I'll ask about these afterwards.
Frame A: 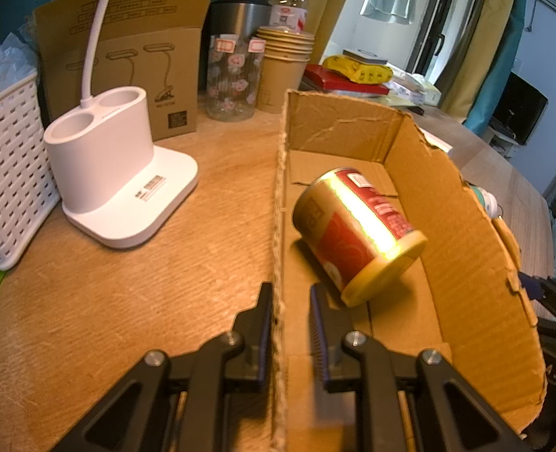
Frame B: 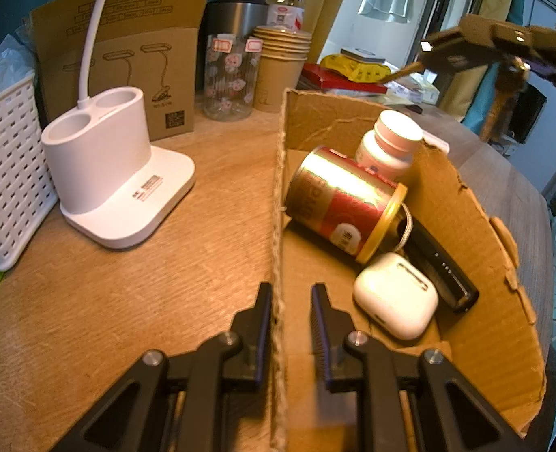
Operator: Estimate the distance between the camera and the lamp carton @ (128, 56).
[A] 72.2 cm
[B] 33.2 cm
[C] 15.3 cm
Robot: C
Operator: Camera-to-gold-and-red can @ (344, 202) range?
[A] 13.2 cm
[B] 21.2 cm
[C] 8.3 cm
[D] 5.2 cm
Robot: A
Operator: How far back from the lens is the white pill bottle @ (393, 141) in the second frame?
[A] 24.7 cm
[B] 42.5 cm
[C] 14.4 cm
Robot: C
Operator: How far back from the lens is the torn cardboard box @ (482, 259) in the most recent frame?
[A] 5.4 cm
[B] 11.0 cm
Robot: B
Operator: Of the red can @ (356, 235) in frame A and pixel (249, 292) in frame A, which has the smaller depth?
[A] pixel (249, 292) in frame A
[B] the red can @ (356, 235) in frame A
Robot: B
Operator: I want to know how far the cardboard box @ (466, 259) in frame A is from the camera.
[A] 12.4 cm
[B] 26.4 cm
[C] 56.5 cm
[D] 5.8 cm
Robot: A
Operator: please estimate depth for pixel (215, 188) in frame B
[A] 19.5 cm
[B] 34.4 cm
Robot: A
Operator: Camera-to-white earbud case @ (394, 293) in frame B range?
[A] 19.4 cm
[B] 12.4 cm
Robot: B
